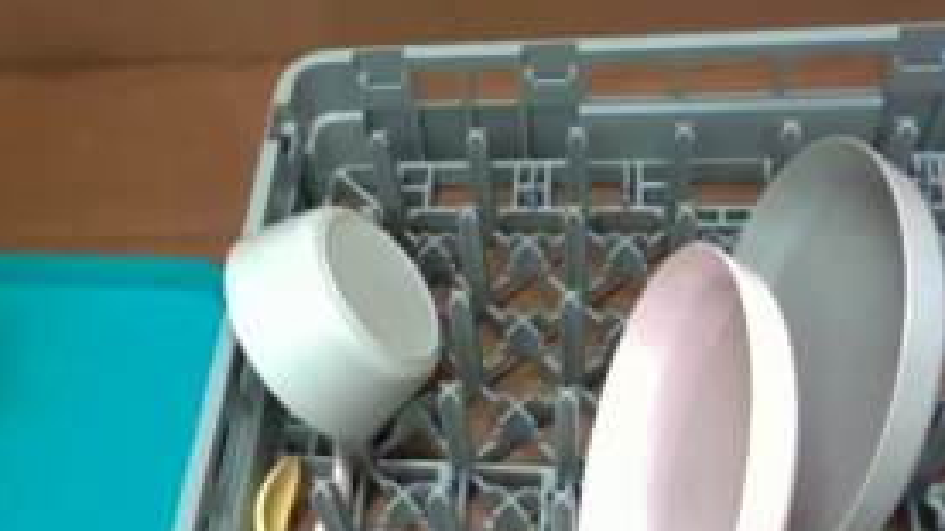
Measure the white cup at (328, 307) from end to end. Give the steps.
Actual span ≈ 10.3 cm
Edge pixels: (274, 226), (396, 408)
Span in the image = √((396 - 274)² + (408 - 226)²) = 219 px
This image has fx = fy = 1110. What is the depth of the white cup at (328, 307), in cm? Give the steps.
Distance = focal length · actual span / span in the image = 1110 · 10.3 / 219 = 52.2 cm
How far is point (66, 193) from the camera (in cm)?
76.5
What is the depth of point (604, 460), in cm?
50.6
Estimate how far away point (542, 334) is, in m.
0.611
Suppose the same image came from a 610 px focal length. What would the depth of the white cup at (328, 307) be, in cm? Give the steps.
Distance = focal length · actual span / span in the image = 610 · 10.3 / 219 = 28.7 cm
